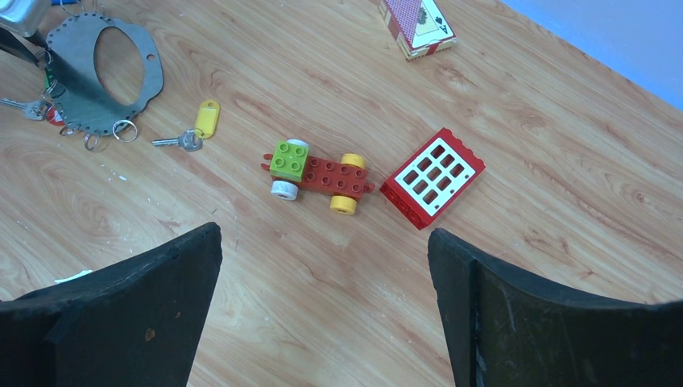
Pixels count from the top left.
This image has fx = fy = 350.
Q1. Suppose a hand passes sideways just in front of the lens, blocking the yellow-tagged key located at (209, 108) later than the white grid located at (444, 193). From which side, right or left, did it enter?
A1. Right

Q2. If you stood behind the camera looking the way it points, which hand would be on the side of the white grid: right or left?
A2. Right

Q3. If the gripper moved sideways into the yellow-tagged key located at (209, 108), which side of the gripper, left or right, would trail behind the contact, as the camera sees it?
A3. Right

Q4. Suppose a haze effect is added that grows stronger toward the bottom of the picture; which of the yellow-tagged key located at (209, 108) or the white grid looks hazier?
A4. The white grid

